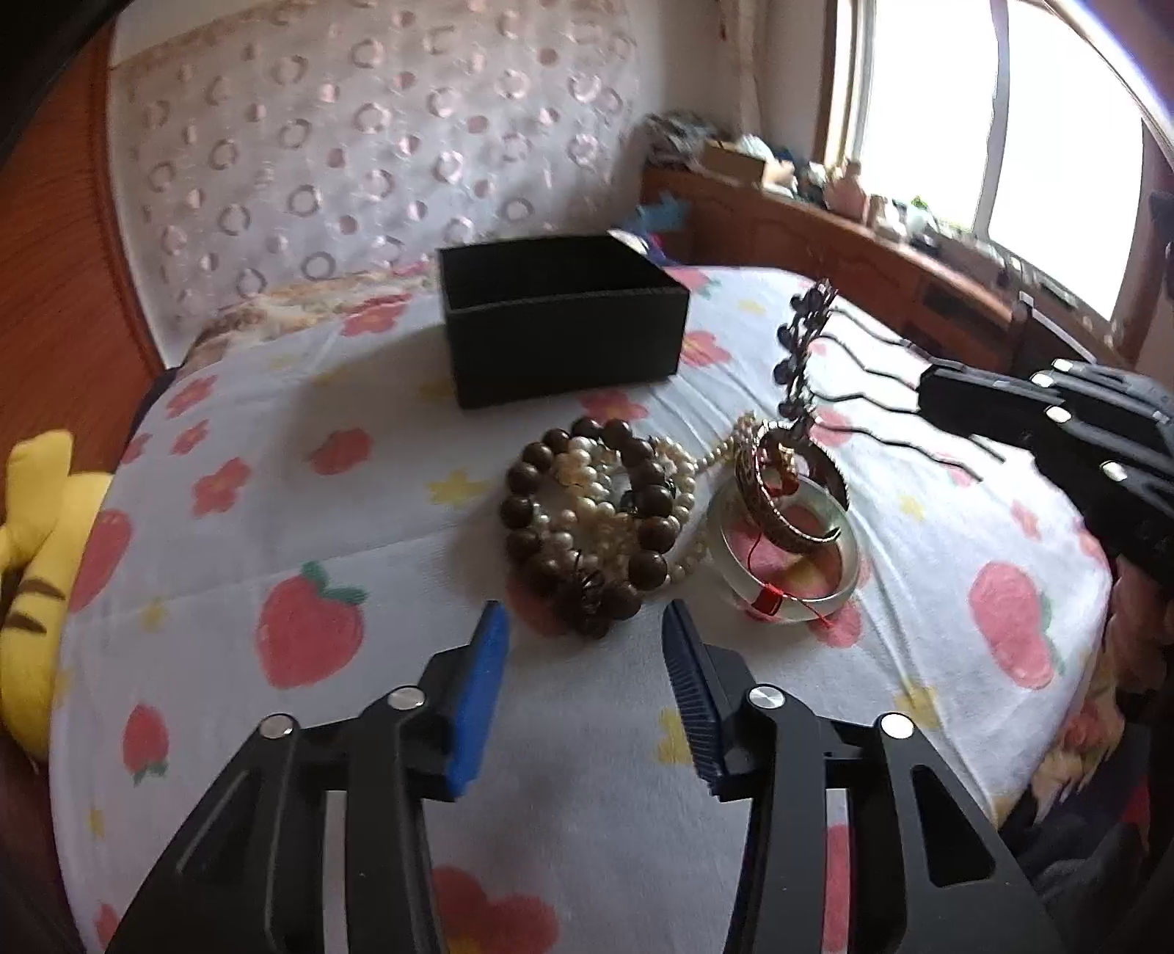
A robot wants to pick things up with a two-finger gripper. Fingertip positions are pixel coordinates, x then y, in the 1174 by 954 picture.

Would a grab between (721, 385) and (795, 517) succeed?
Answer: Yes

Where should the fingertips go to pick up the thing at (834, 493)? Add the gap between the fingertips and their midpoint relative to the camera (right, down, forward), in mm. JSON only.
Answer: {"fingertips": [[703, 382], [864, 424]], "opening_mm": 68, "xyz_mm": [77, -37, 158]}

